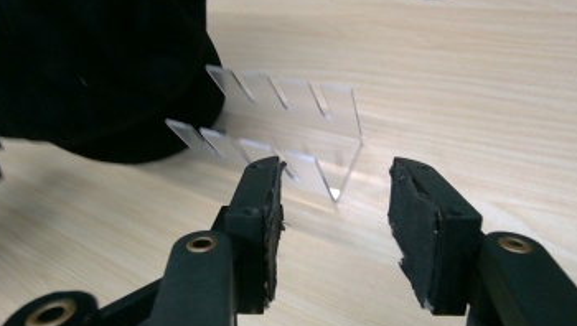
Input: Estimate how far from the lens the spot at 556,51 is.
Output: about 31.3 centimetres
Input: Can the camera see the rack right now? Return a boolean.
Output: true
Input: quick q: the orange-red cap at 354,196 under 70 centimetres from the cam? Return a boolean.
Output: no orange-red cap visible
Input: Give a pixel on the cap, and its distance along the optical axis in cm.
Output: 79,46, 22.7 centimetres
